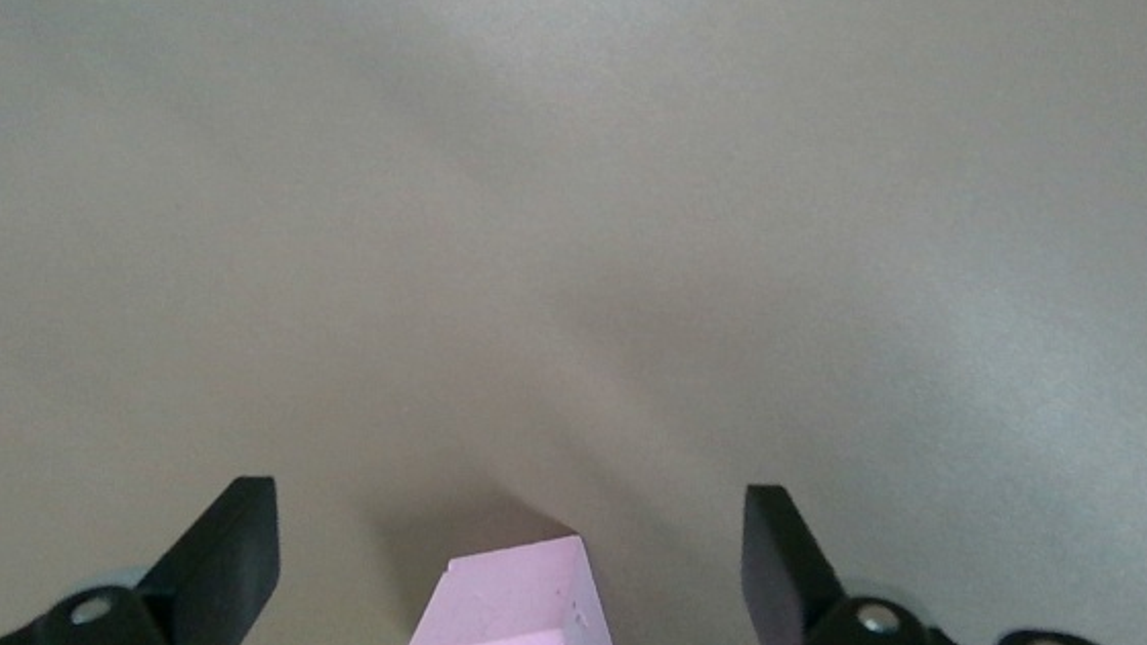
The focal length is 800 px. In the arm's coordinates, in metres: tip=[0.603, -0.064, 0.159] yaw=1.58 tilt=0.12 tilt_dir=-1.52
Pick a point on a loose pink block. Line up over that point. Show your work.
Loose pink block: at (508, 627)
Where the gripper would land: (584, 338)
Gap right in the image ≈ -0.024 m
Gap up in the image ≈ -0.095 m
Image right, in the arm's axes = (cos(yaw), sin(yaw)) = (cos(1.58), sin(1.58)) = (-0.009, 1.000)
Image up, in the arm's axes = (-sin(yaw), cos(yaw)) = (-1.000, -0.009)
Move = gap right × image right + gap up × image up = -0.024 × (-0.009, 1.000) + (-0.095) × (-1.000, -0.009) = (0.095, -0.023) m
New position = tip + move = (0.603, -0.064) + (0.095, -0.023) = (0.698, -0.087) m
Distance to move = √(0.095² + (-0.023)²) = 0.098 m
Lined up to begin with (within 0.02 m)? 0.098 ≥ 0.02, so no
